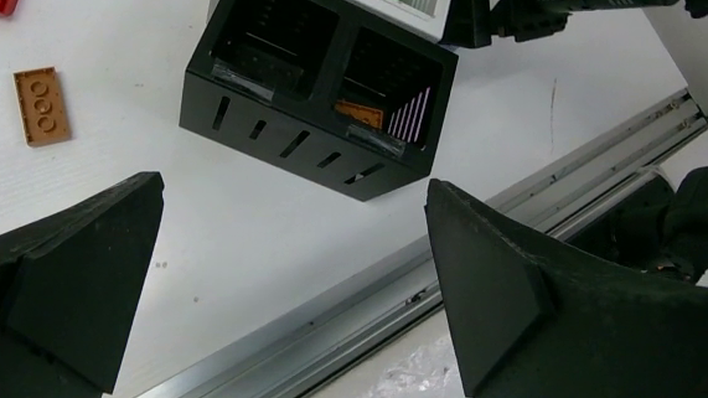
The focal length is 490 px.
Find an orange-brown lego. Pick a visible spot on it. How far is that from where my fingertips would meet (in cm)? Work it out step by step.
Where the fingertips would meet: at (291, 186), depth ~ 14.9 cm
Orange-brown lego: at (40, 104), depth ~ 40.3 cm
Ahead = object depth - fingertip depth = 40.3 - 14.9 = 25.4 cm
Right of the fingertips ~ -22.0 cm
Down from the fingertips ~ -4.0 cm
Straight-line distance = sqrt(ahead**2 + right**2 + down**2) = sqrt(25.4**2 + (-22.0)**2 + (-4.0)**2) = 33.8 cm
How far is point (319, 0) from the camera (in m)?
0.366
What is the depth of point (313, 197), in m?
0.457
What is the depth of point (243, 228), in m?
0.430
